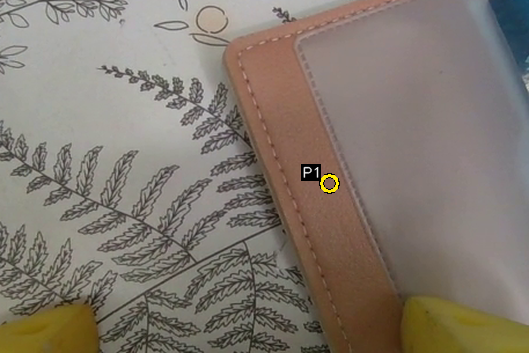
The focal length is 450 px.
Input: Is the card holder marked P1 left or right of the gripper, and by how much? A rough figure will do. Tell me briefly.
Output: Estimate: 2cm right.
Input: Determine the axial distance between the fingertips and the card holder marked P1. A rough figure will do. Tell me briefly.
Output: Estimated 2cm.
